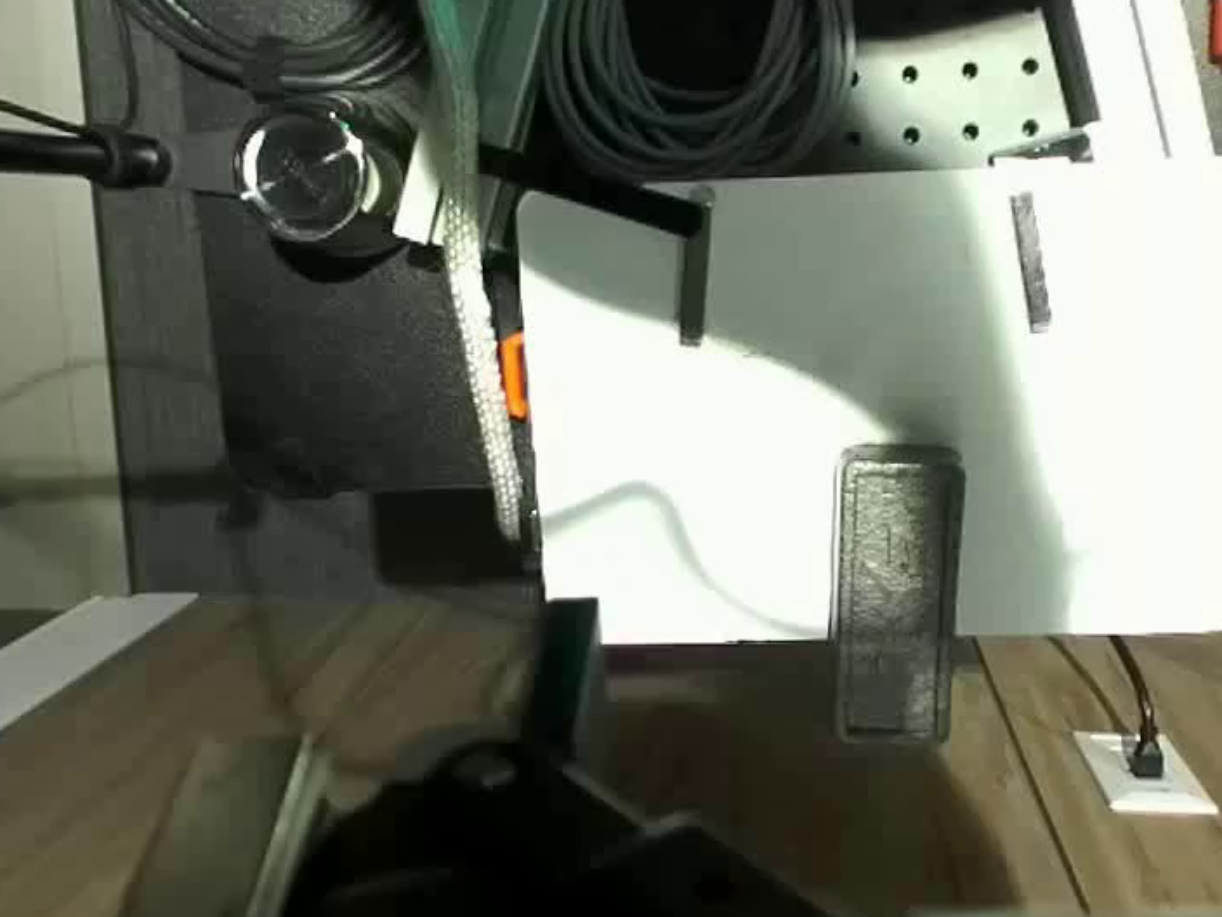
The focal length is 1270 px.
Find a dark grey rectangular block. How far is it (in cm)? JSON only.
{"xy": [898, 596], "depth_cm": 55.7}
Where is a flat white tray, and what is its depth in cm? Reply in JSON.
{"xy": [740, 422], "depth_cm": 54.7}
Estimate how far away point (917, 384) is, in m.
0.54
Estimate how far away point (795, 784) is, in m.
1.09
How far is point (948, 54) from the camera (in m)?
0.55
